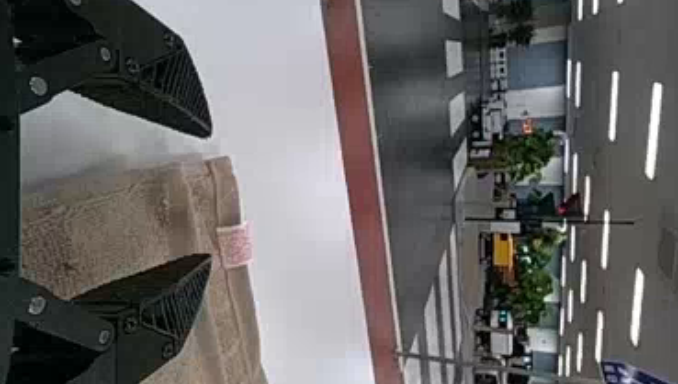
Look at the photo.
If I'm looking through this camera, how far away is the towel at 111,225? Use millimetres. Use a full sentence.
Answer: Relative to the camera, the towel at 111,225 sits at a depth of 184 mm.
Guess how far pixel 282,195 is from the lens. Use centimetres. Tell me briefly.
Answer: The camera sees pixel 282,195 at a depth of 32.4 cm.
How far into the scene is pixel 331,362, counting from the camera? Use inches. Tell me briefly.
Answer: The distance between the lens and pixel 331,362 is 15.8 in.
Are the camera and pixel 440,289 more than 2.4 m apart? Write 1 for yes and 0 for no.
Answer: 1
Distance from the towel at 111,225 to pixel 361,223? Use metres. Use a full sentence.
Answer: In the real scene, pixel 361,223 and the towel at 111,225 are separated by 2.649 m, point to point.
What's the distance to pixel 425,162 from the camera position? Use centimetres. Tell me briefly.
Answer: The z-distance from the camera to pixel 425,162 is 462.6 cm.
